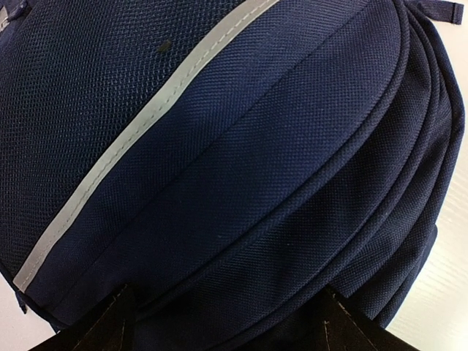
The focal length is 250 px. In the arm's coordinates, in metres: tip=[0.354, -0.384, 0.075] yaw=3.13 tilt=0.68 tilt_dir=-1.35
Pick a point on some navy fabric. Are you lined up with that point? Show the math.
Navy fabric: pixel (293, 175)
Where the gripper would land if lowered straight down: (228, 296)
Offset right in the picture ≈ 0.026 m
Offset up in the picture ≈ 0.048 m
Picture right, in the arm's axes = (cos(yaw), sin(yaw)) = (cos(3.13), sin(3.13)) = (-1.000, 0.012)
Picture up, in the arm's axes = (-sin(yaw), cos(yaw)) = (-0.012, -1.000)
Move = offset right * picture right + offset up * picture up = 0.026 * (-1.000, 0.012) + 0.048 * (-0.012, -1.000) = (-0.027, -0.048) m
New position = tip + move = (0.354, -0.384) + (-0.027, -0.048) = (0.327, -0.432) m
Distance to move = sqrt((-0.027)^2 + (-0.048)^2) = 0.055 m
Lined up (within 0.02 m)? 0.055 >= 0.02, so no
